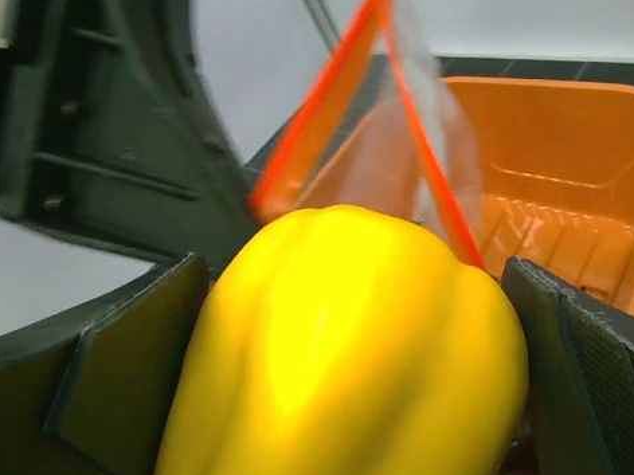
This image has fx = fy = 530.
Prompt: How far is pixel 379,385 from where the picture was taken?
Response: 9.0 cm

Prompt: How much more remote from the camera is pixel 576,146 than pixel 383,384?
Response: 32.9 cm

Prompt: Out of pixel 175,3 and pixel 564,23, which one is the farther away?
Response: Pixel 564,23

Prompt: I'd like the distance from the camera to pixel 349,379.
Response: 8.9 cm

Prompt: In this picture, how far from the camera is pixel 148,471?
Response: 10.7 cm

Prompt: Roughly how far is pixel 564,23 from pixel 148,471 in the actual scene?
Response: 72.9 cm

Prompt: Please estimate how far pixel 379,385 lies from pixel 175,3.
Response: 14.4 cm

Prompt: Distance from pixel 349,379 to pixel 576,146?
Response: 40.5 cm

